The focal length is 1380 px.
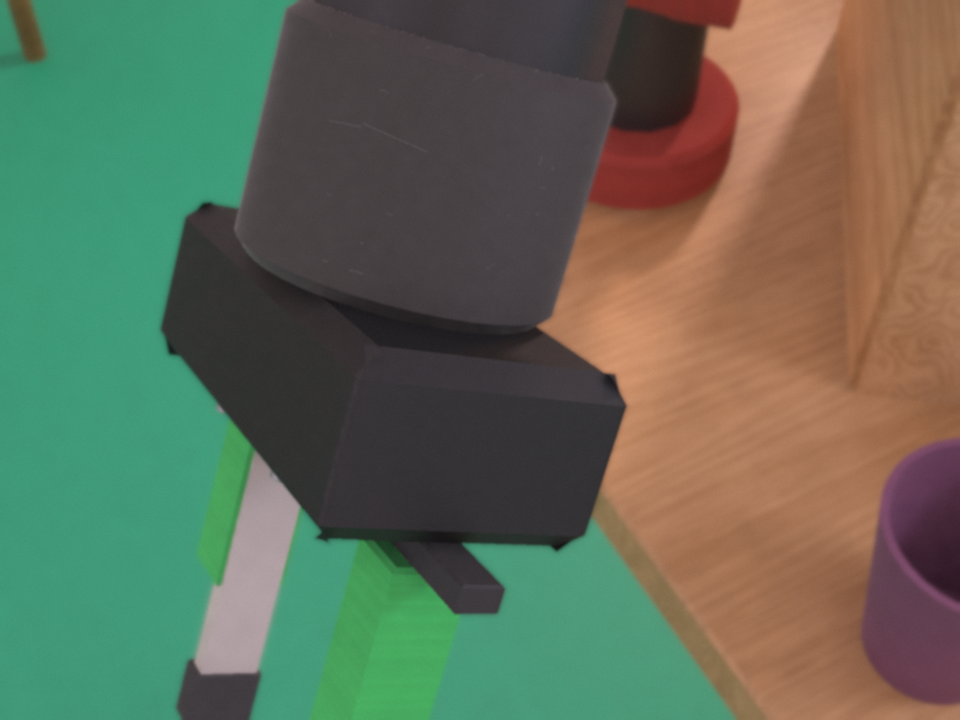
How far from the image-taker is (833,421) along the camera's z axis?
605 millimetres

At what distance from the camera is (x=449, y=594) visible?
0.803 feet

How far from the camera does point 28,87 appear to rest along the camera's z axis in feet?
5.547

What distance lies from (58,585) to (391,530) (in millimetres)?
1081

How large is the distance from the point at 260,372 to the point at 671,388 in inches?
14.73

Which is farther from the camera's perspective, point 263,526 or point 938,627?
point 938,627

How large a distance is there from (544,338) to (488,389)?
3.3 centimetres

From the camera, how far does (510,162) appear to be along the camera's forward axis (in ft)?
0.813

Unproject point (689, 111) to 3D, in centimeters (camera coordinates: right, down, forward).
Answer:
(10.3, -12.3, 67.9)

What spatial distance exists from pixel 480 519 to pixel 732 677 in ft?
1.021

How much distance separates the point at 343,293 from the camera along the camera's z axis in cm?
25.2

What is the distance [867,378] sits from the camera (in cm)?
60.6

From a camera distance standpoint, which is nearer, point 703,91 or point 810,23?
point 703,91

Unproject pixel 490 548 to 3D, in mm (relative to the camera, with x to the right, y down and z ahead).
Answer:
(10, 175, 1274)

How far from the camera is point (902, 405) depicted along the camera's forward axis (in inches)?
24.04

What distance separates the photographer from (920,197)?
0.529 metres

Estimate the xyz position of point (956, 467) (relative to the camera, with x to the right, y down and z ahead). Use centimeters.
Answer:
(17.4, 3.9, 50.3)

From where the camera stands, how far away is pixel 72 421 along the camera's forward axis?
1365 millimetres

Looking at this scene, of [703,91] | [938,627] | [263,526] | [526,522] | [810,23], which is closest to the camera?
[526,522]

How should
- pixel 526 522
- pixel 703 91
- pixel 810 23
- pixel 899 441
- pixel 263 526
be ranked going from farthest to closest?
pixel 810 23, pixel 703 91, pixel 899 441, pixel 263 526, pixel 526 522

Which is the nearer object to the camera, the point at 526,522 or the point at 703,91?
the point at 526,522

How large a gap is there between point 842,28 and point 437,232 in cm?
57.5
